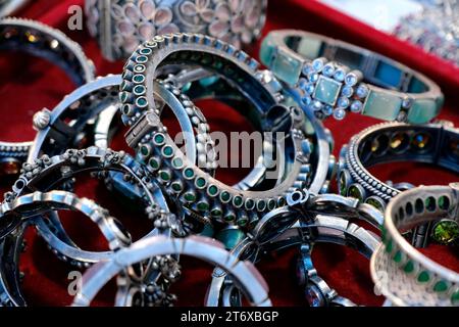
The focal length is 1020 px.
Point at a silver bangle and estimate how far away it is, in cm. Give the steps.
Location: (175, 246)
Edges: (92, 267), (257, 271)
Apparent size = √((257 − 92)² + (271 − 267)²) = 165 px
Actual size ≈ 5.0 cm
Distance = focal length × actual size ÷ apparent size = 1020 × 5.0 ÷ 165 = 30.9 cm
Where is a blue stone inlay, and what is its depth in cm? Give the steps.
Location: (326, 90)
Edges: (322, 76), (330, 104)
Apparent size = √((330 − 322)² + (104 − 76)²) = 29 px
Actual size ≈ 1.2 cm
Distance = focal length × actual size ÷ apparent size = 1020 × 1.2 ÷ 29 = 42.2 cm
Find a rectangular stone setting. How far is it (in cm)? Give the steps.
Location: (383, 105)
Edges: (364, 103), (400, 107)
Apparent size = √((400 − 364)² + (107 − 103)²) = 36 px
Actual size ≈ 1.4 cm
Distance = focal length × actual size ÷ apparent size = 1020 × 1.4 ÷ 36 = 39.7 cm
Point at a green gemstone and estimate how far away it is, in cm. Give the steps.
Location: (286, 66)
Edges: (277, 48), (297, 81)
Apparent size = √((297 − 277)² + (81 − 48)²) = 39 px
Actual size ≈ 1.5 cm
Distance = focal length × actual size ÷ apparent size = 1020 × 1.5 ÷ 39 = 39.2 cm
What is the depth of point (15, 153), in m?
0.398
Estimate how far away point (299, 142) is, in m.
0.389
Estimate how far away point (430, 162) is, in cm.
43.5
